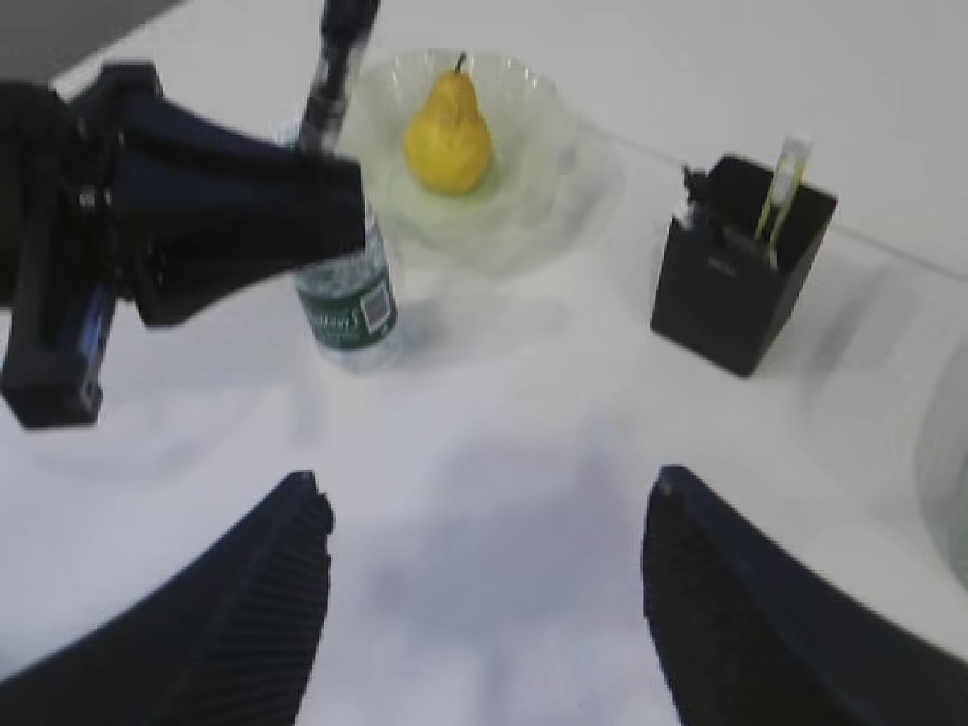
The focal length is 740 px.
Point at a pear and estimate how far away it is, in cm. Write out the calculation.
Position in the image: (449, 133)
Edge pixels: (430, 91), (464, 195)
Span in pixels = √((464 − 430)² + (195 − 91)²) = 109 px
Physical span ≈ 8.4 cm
Distance from the camera = focal length × physical span / span in pixels = 740 × 8.4 / 109 = 57.0 cm
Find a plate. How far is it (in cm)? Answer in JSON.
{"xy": [552, 182], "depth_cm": 62.4}
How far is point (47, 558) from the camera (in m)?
0.46
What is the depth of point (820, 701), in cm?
6.4
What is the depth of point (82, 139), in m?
0.23
